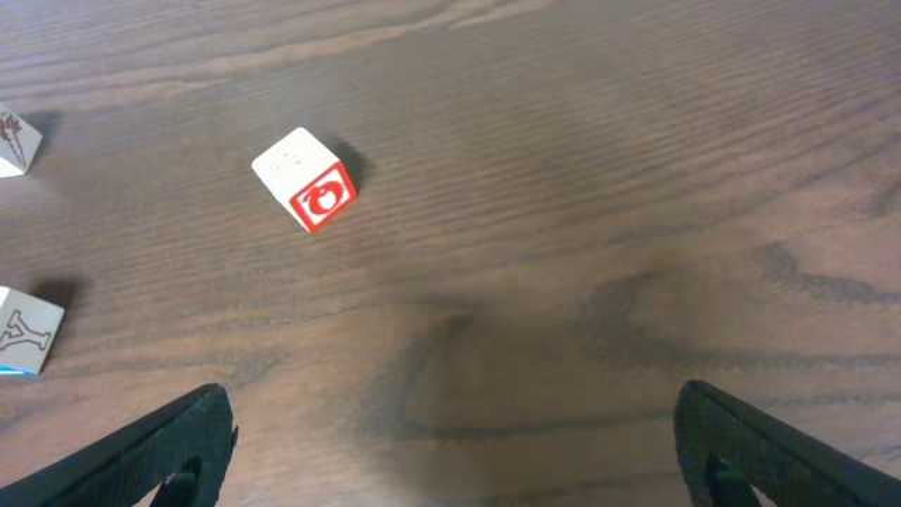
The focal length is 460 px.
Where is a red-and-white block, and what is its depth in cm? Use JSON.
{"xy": [301, 171], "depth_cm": 19.9}
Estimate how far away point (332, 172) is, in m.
0.202
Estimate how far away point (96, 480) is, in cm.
6.5
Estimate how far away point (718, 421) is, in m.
0.076
